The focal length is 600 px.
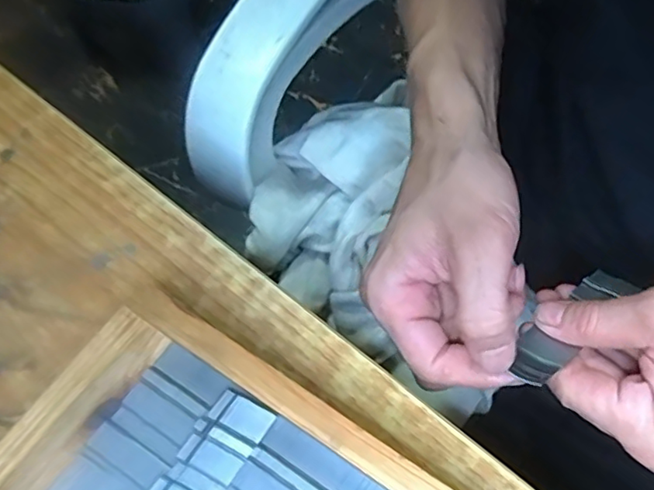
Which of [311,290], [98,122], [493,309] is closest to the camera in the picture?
[493,309]

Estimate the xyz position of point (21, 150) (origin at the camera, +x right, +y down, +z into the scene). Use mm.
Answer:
(-147, -44, 340)

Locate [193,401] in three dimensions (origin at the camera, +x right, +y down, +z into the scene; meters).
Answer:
(-0.053, 0.066, 0.255)

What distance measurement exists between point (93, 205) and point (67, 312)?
0.178 ft

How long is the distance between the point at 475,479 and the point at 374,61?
3.795 ft

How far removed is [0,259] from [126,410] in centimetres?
10.5

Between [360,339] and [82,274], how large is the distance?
16.6 cm

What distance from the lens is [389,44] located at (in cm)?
129.7

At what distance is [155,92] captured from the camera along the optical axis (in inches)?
53.06

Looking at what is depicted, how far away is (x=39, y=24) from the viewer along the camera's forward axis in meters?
1.57

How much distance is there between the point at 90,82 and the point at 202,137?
1022mm

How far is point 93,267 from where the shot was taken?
0.30m

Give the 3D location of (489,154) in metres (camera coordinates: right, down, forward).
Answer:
(0.073, -0.039, 0.259)

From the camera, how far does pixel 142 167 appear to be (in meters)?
1.26

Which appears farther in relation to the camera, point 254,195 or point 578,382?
point 254,195

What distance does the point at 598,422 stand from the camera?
9.02 inches

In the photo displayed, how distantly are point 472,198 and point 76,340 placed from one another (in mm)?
185

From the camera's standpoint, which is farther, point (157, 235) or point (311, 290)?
point (311, 290)

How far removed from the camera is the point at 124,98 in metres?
1.37

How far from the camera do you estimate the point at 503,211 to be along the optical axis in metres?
0.24

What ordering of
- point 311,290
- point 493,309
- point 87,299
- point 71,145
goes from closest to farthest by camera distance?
point 493,309 < point 87,299 < point 71,145 < point 311,290

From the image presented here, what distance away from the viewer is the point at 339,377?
10.06 inches

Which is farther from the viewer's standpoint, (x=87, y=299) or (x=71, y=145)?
(x=71, y=145)
